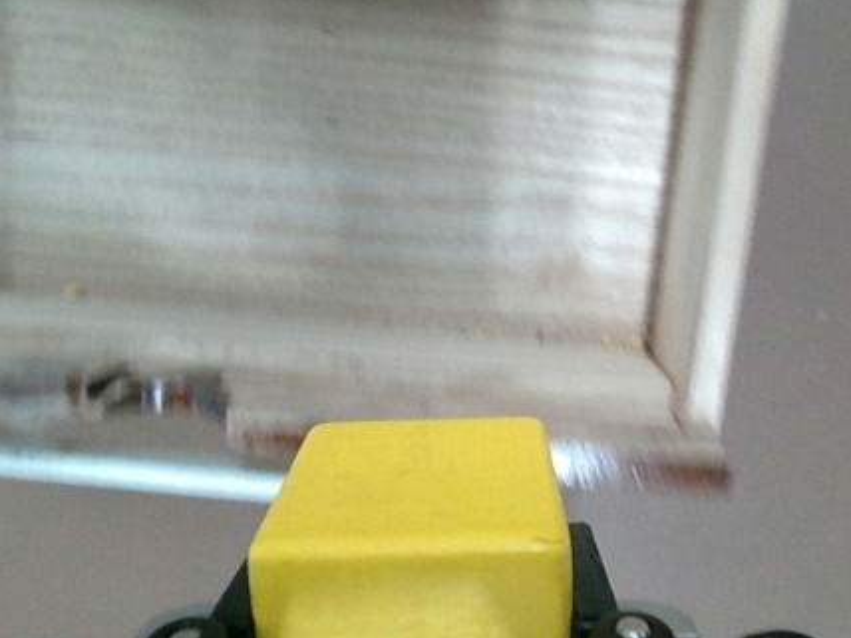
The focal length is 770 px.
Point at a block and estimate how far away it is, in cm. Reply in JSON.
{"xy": [408, 559], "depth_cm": 11.7}
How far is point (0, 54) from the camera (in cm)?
26.0
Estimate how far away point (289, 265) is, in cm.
27.1
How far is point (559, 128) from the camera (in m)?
0.262
